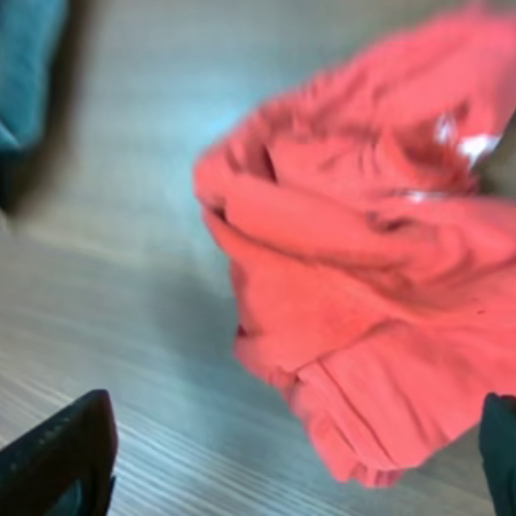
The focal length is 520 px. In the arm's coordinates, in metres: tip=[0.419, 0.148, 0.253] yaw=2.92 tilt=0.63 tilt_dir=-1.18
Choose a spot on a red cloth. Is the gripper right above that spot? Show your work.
Red cloth: pixel (433, 294)
Where the gripper would land: (459, 313)
Gap right in the image ≈ -0.014 m
Gap up in the image ≈ 0.011 m
Image right, in the arm's axes = (cos(yaw), sin(yaw)) = (cos(2.92), sin(2.92)) = (-0.976, 0.220)
Image up, in the arm's axes = (-sin(yaw), cos(yaw)) = (-0.220, -0.976)
Move = gap right × image right + gap up × image up = -0.014 × (-0.976, 0.220) + 0.011 × (-0.220, -0.976) = (0.011, -0.014) m
Goal = tip + move = (0.419, 0.148) + (0.011, -0.014) = (0.430, 0.134) m
Length of the move = √(0.011² + (-0.014)²) = 0.018 m
Lined up (within 0.02 m)? 0.018 < 0.02, so yes
